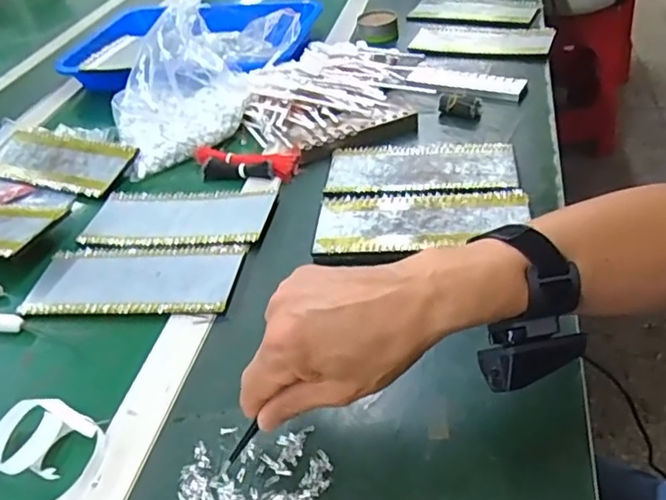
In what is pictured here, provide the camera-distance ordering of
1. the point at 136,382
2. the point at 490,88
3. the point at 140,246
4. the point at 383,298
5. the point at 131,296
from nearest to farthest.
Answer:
1. the point at 383,298
2. the point at 136,382
3. the point at 131,296
4. the point at 140,246
5. the point at 490,88

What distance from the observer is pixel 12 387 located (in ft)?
1.556

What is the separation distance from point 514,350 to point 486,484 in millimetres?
89

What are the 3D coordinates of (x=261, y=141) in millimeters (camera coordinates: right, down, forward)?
(-88, -133, 729)

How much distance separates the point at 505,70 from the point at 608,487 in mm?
525

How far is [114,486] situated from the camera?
0.389 m

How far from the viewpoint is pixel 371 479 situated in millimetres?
375

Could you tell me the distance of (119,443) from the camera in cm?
41.7

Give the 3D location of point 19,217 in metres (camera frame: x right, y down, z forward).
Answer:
(-0.324, -0.033, 0.618)

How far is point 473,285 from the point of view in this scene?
0.332 meters

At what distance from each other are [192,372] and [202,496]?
10.9 centimetres

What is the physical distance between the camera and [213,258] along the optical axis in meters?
0.554

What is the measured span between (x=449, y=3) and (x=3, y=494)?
3.060 ft

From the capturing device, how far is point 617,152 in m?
1.900

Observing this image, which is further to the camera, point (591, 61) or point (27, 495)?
point (591, 61)

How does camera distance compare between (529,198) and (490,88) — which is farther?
(490,88)

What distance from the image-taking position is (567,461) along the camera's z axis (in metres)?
0.360

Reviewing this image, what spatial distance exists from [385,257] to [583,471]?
0.239 metres

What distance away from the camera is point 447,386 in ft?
1.371

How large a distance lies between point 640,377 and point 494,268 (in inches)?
43.20

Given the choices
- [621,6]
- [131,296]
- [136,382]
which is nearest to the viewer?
[136,382]

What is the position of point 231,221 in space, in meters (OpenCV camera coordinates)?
(-0.102, -0.028, 0.594)

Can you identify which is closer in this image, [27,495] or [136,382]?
[27,495]
